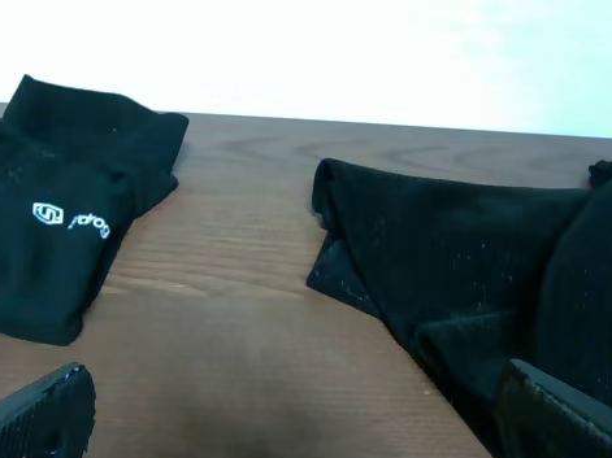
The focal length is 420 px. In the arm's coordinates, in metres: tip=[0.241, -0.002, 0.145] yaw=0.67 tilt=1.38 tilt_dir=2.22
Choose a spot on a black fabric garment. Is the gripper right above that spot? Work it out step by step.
Black fabric garment: at (4, 206)
Where the gripper would land: below the image
Offset right in the image ≈ -0.209 m
Offset up in the image ≈ 0.215 m
Image right, in the arm's axes = (cos(yaw), sin(yaw)) = (cos(0.67), sin(0.67)) = (0.784, 0.621)
Image up, in the arm's axes = (-sin(yaw), cos(yaw)) = (-0.621, 0.784)
Move = offset right · image right + offset up · image up = -0.209 · (0.784, 0.621) + 0.215 · (-0.621, 0.784) = (-0.297, 0.039) m
New position = tip + move = (0.241, -0.002) + (-0.297, 0.039) = (-0.056, 0.037) m
Length of the move = √((-0.297)² + 0.039²) = 0.300 m
Lined up (within 0.02 m)? 0.300 ≥ 0.02, so no
